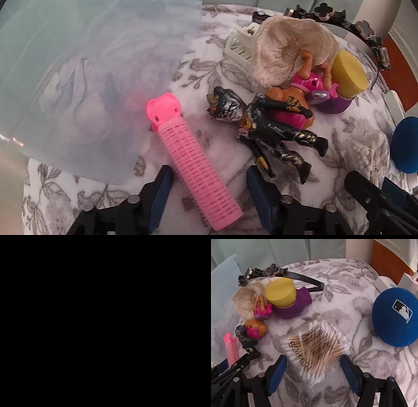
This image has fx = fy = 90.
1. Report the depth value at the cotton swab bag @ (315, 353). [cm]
10.3 cm.
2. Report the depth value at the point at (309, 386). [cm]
9.8 cm.
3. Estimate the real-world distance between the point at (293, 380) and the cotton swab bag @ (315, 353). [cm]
5.1 cm.
